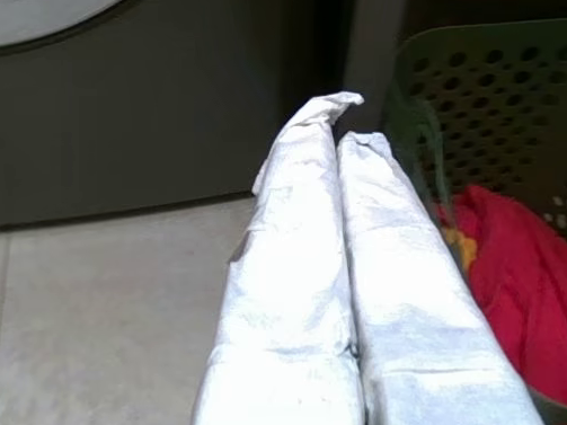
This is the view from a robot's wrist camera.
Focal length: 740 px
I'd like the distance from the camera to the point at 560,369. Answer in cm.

66.0 cm

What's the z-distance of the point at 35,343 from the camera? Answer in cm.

82.0 cm

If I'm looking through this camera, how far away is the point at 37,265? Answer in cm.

87.8 cm

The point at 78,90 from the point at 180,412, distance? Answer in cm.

35.5 cm

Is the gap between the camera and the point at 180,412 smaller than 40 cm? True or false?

false

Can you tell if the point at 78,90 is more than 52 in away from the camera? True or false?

false

